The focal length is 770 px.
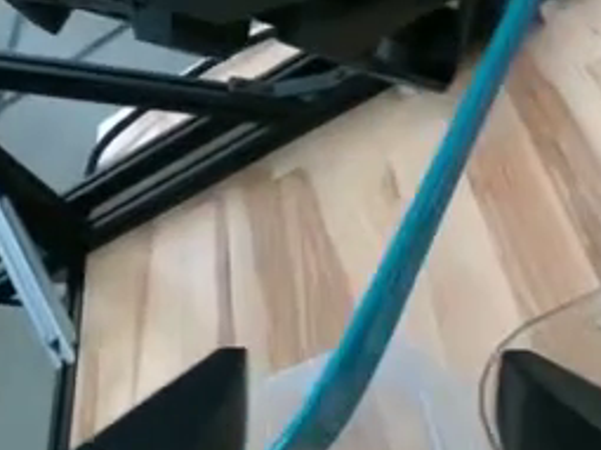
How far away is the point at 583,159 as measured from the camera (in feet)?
1.45

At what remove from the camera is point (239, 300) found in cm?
52.6

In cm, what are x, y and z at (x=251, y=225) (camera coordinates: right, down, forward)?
(-3.7, 0.0, 56.7)

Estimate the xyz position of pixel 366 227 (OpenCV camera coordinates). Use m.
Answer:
(0.043, 0.002, 0.502)

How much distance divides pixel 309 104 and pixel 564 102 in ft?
0.62

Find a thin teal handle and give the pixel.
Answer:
[427,208]

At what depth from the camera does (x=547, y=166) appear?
1.488 feet

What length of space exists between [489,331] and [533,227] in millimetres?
68

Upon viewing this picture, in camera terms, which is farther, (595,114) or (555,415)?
(595,114)

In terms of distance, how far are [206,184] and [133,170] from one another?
78 mm

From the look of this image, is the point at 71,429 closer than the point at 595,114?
No

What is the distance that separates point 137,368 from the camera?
541mm

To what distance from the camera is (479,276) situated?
43.3cm

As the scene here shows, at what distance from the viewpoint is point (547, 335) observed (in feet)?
1.27

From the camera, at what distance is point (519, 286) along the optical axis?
41.5 cm

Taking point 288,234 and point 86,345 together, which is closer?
point 288,234

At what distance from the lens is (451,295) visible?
435 millimetres

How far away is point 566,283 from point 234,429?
343 mm
